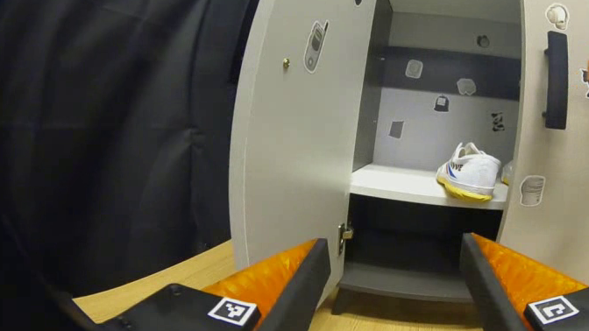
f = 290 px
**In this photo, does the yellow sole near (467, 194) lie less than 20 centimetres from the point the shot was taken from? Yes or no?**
no

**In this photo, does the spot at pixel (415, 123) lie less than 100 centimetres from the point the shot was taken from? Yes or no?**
yes

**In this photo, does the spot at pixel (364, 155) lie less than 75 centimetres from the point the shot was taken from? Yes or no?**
yes

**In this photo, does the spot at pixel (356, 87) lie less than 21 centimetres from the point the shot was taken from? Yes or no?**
no

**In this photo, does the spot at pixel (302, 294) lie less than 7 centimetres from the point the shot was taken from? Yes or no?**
no

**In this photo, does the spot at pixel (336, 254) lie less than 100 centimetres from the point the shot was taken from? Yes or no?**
yes

